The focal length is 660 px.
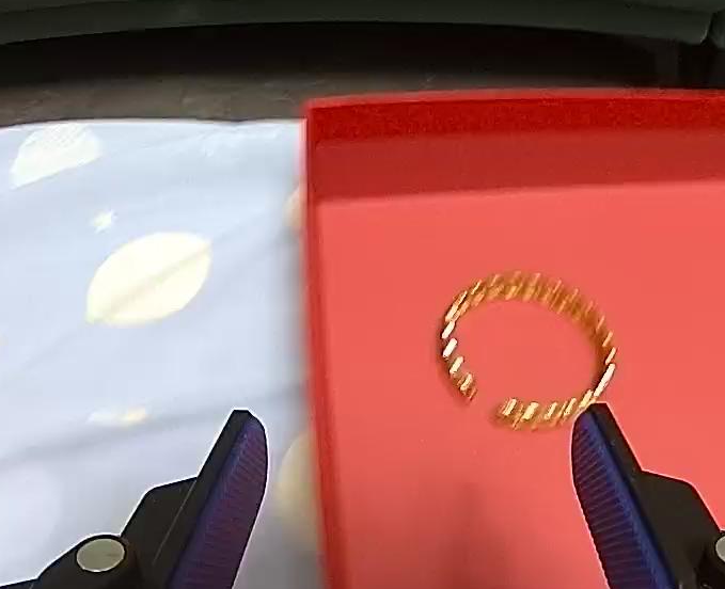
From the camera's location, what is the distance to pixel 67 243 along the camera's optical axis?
0.827 ft

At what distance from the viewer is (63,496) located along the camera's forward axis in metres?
0.186

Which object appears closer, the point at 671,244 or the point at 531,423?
the point at 531,423

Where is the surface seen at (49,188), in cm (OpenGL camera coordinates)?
(-14.1, 4.6, -27.1)

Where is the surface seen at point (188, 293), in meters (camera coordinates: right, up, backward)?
(-0.063, 0.000, -0.235)

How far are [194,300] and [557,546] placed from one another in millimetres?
147

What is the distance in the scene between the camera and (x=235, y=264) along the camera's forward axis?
0.243m

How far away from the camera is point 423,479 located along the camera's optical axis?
0.624 ft

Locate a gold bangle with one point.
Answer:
(532, 352)

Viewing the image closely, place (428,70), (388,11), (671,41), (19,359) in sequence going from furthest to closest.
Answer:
1. (428,70)
2. (671,41)
3. (388,11)
4. (19,359)

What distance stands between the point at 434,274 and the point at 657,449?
0.100m

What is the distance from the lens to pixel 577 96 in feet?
0.761

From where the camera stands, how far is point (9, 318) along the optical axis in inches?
9.10

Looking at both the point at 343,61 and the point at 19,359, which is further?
the point at 343,61

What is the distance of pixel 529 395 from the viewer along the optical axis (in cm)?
20.7

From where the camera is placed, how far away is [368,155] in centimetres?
24.5

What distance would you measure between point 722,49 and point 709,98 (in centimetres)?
72.0

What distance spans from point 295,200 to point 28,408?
0.130 m
